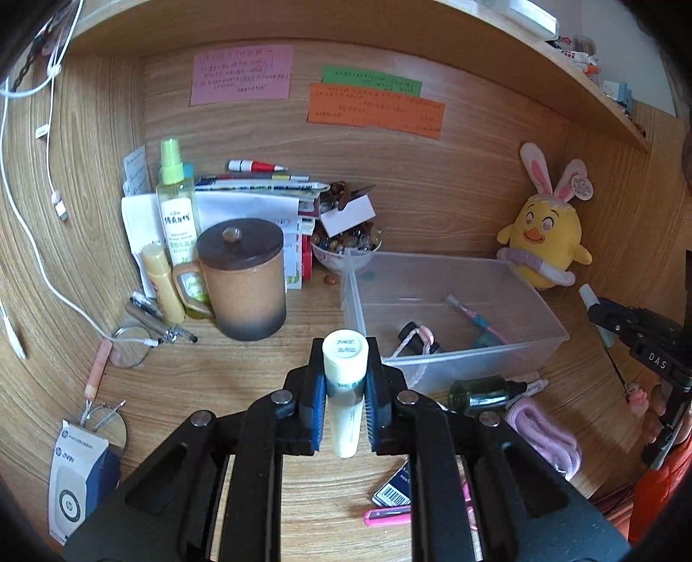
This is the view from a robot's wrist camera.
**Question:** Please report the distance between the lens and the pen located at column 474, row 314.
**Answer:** Roughly 33.6cm from the viewpoint.

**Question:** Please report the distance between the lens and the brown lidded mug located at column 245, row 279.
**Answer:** Roughly 22.8cm from the viewpoint.

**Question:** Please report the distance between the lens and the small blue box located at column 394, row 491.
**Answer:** Roughly 16.2cm from the viewpoint.

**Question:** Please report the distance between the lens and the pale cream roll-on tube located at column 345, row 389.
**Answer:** Roughly 9.7cm from the viewpoint.

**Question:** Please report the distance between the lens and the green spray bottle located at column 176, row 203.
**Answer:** Roughly 20.7cm from the viewpoint.

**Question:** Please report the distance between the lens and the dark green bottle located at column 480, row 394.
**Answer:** Roughly 21.1cm from the viewpoint.

